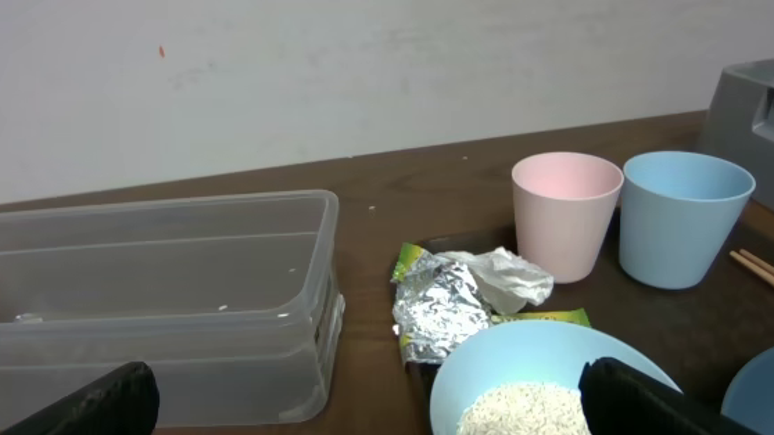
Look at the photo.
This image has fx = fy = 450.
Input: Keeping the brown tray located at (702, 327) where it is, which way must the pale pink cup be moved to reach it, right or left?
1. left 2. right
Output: 2
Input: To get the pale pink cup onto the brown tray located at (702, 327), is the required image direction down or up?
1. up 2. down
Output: 2
